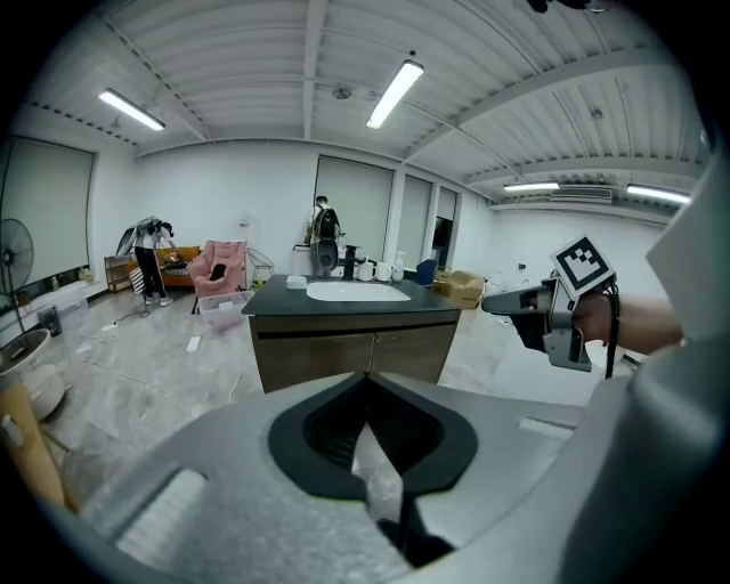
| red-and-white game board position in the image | no red-and-white game board in this image |
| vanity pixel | (355, 331) |
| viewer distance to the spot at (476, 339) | 1.90 m |
